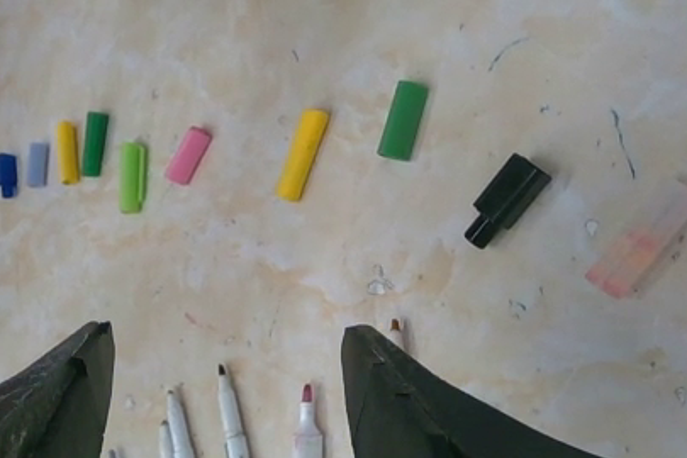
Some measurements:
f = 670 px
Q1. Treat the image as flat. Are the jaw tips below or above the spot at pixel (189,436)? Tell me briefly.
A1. In the image, the jaw tips are above the spot at pixel (189,436).

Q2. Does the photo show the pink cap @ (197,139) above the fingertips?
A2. Yes.

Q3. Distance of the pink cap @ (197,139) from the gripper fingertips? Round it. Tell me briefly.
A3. Roughly 8 in.

